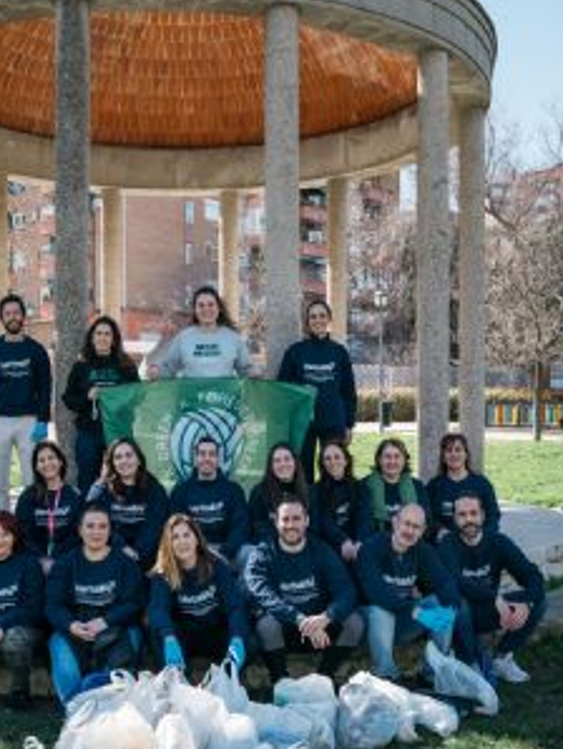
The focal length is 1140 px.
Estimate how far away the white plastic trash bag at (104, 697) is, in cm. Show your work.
Opposite edges: (64, 710), (135, 678)
Real size ≈ 36.1 cm
Size in pixels = √((135 − 64)² + (710 − 678)²) = 78 px
Distance = focal length × real size / size in pixels = 1140 × 36.1 / 78 = 527.6 cm
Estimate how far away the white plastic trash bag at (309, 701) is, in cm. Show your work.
Opposite edges: (273, 686), (336, 712)
Real size ≈ 35.2 cm
Size in pixels = √((336 − 273)² + (712 − 686)²) = 68 px
Distance = focal length × real size / size in pixels = 1140 × 35.2 / 68 = 590.1 cm
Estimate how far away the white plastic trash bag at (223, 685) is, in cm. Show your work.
Opposite edges: (208, 669), (248, 705)
Real size ≈ 25.5 cm
Size in pixels = √((248 − 208)² + (705 − 669)²) = 54 px
Distance = focal length × real size / size in pixels = 1140 × 25.5 / 54 = 538.3 cm
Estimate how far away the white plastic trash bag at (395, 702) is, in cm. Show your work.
Opposite edges: (370, 674), (410, 742)
Real size ≈ 41.3 cm
Size in pixels = √((410 − 370)² + (742 − 674)²) = 79 px
Distance = focal length × real size / size in pixels = 1140 × 41.3 / 79 = 596.0 cm
